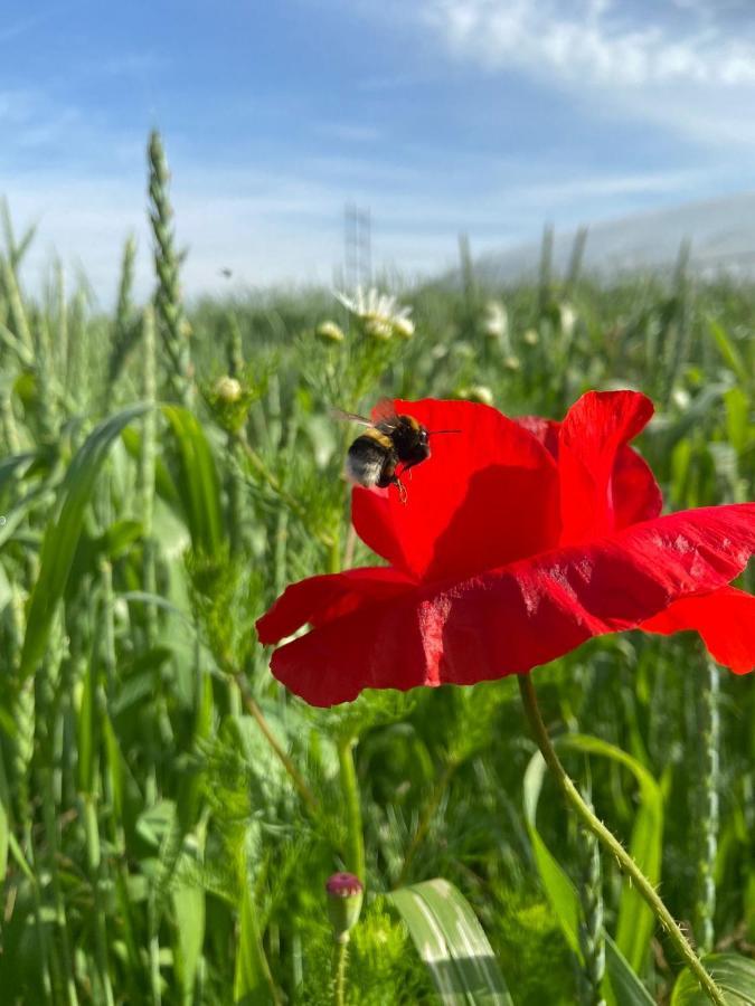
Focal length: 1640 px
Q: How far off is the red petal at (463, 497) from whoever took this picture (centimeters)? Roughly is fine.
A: 30 cm
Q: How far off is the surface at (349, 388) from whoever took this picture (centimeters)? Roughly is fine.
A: 43 cm
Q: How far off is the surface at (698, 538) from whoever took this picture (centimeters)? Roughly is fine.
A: 29 cm
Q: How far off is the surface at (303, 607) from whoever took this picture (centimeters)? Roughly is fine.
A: 31 cm
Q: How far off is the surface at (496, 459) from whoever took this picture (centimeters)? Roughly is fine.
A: 30 cm
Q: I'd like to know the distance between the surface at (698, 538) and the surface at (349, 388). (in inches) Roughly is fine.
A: 6 in
